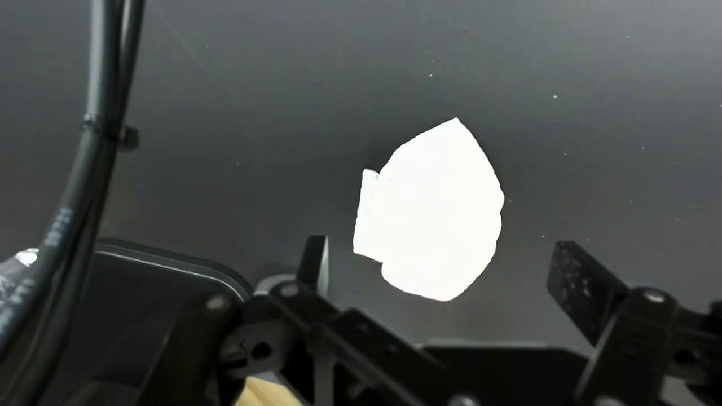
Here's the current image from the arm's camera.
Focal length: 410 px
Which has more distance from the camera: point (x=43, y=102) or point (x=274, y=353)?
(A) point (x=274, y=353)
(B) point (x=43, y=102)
(B)
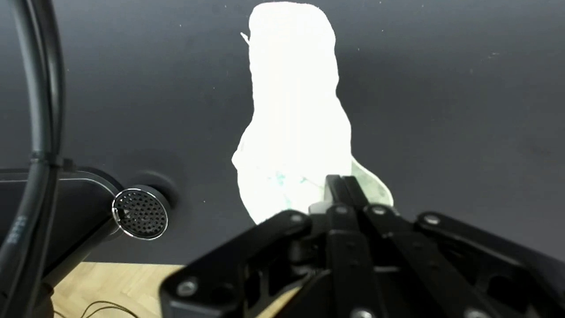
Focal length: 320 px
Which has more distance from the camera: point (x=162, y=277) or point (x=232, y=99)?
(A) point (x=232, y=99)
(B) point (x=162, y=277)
(B)
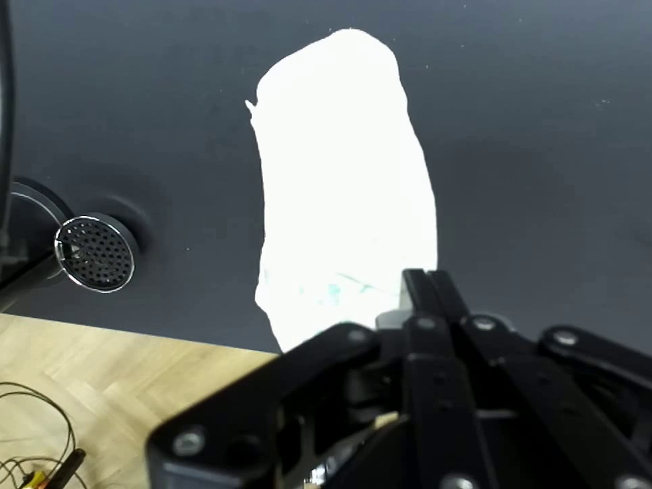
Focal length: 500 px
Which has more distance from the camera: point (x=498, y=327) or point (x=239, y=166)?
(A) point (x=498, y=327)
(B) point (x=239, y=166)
(B)
